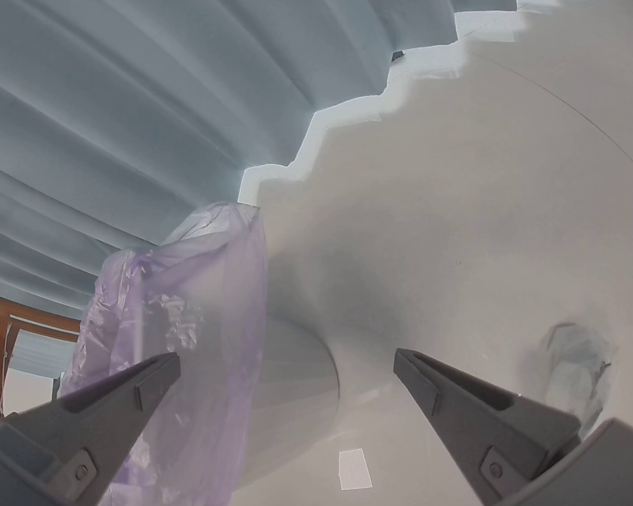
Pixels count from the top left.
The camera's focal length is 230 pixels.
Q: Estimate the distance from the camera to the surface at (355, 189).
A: 0.350 metres
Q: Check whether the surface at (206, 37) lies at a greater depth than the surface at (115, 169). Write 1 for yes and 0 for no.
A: 0
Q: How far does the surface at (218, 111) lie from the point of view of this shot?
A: 0.336 metres
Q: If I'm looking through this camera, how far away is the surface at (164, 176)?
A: 0.340 metres
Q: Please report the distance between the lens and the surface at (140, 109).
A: 0.292 metres
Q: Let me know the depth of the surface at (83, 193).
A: 0.326 metres
